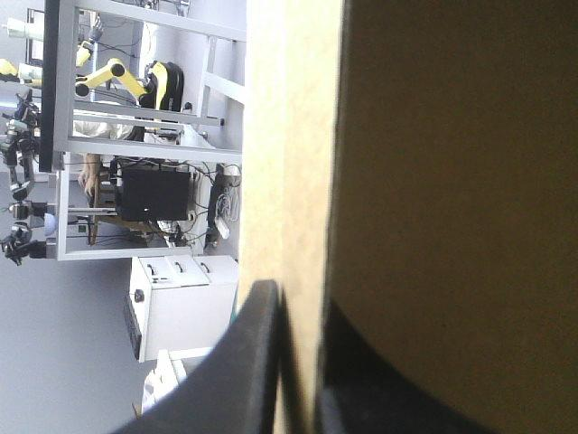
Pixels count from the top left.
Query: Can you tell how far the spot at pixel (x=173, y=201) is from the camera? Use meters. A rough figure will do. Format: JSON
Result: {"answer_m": 2.8}
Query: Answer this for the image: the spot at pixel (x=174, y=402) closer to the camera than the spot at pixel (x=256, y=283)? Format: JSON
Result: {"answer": true}
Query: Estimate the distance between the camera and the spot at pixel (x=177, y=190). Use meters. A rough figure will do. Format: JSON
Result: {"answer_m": 2.7}
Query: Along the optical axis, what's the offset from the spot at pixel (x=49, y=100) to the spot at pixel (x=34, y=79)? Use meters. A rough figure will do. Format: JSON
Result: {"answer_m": 1.2}
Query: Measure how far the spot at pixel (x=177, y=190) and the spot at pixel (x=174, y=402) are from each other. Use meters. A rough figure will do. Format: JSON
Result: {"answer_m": 2.8}
